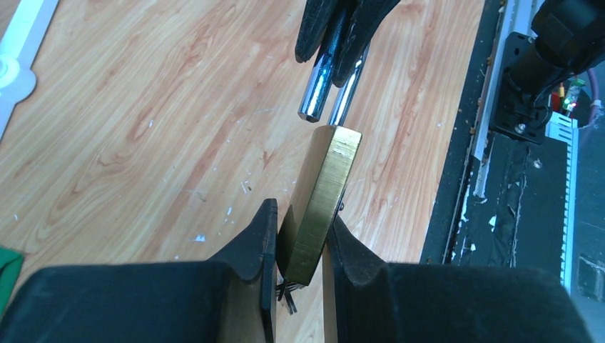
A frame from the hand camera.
The nearer to the camera, of pixel x=347, y=310 and pixel x=206, y=85, is pixel x=347, y=310.
Measured from the camera, pixel x=494, y=119 is 41 centimeters away.
Seen from the camera, pixel x=588, y=290 lies at a depth of 33 centimeters.
Of pixel x=20, y=90 and pixel x=551, y=125, the more distant from the viewpoint is pixel x=551, y=125.
